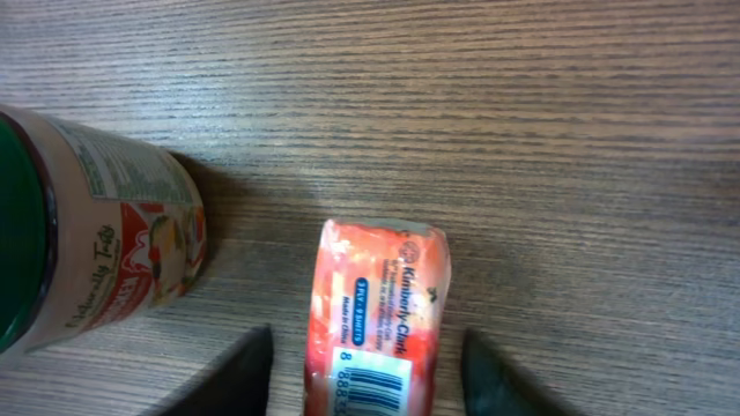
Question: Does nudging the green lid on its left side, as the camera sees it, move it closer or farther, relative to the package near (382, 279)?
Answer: closer

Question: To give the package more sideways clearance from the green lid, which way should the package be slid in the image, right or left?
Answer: right

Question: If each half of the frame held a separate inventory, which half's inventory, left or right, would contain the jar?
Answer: left

